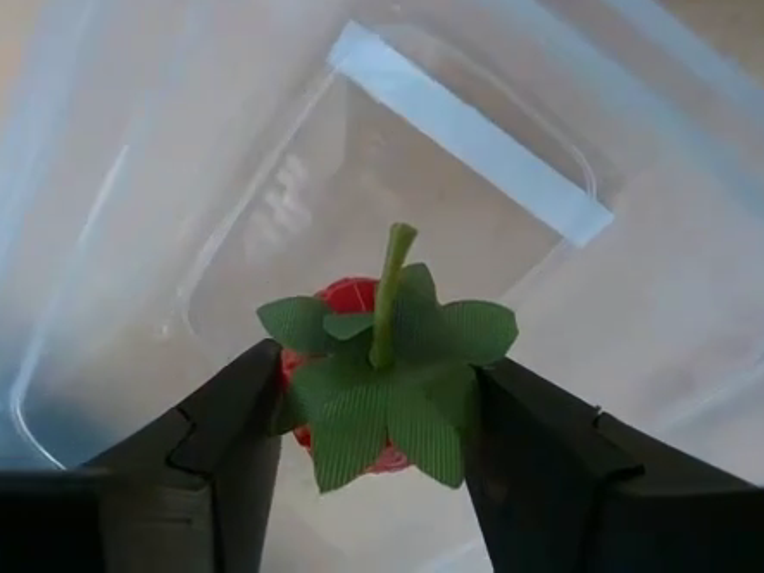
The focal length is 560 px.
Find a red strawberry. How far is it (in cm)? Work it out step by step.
Location: (369, 384)
Edge pixels: (280, 361), (497, 352)
Span in pixels = √((497 - 280)² + (361 - 352)²) = 217 px
Actual span ≈ 3.6 cm
Distance = focal length × actual span / span in pixels = 560 × 3.6 / 217 = 9.3 cm
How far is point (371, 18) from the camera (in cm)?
14.8
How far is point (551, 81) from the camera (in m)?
0.14
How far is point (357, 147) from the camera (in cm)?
16.0
